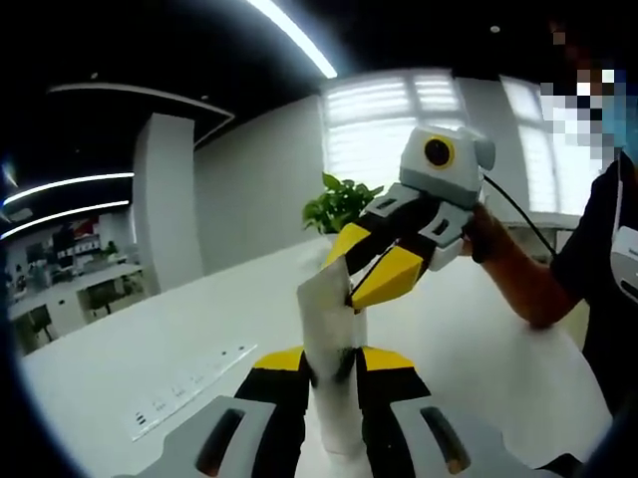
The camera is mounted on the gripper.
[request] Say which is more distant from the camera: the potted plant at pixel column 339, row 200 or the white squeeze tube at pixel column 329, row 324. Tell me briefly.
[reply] My answer is the potted plant.
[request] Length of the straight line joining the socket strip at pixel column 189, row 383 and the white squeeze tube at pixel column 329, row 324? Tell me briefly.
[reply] 29.7 centimetres
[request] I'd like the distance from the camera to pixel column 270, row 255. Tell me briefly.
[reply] About 124.8 centimetres from the camera.
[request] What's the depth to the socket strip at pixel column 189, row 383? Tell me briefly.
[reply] That's 22.5 centimetres.
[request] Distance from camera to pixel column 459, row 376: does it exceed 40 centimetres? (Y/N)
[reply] N
